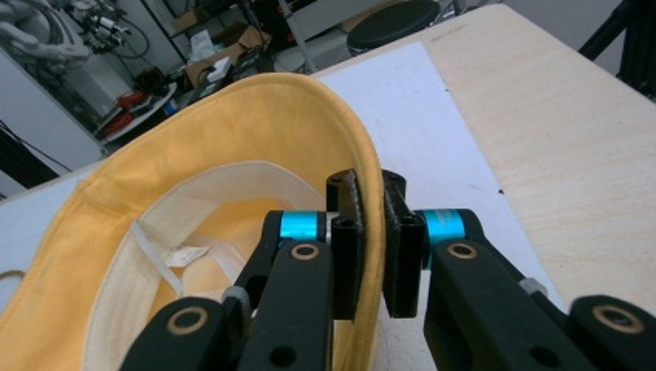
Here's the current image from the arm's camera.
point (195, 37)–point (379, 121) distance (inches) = 110
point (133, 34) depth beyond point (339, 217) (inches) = 115
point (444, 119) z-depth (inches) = 10
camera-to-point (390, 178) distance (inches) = 4
